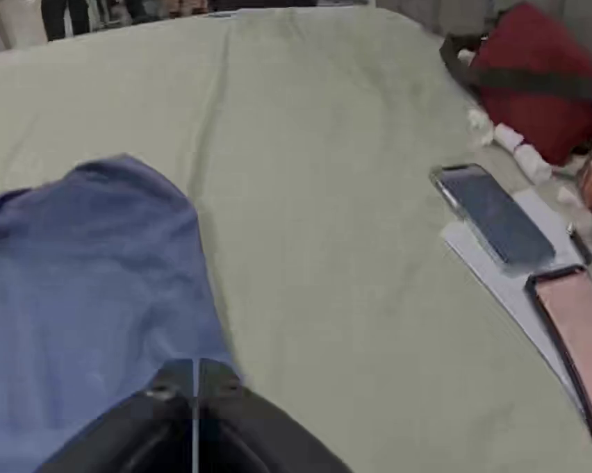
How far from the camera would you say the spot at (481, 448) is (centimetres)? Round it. 22 cm
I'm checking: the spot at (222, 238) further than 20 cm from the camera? yes
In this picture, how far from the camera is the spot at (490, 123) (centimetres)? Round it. 47 cm
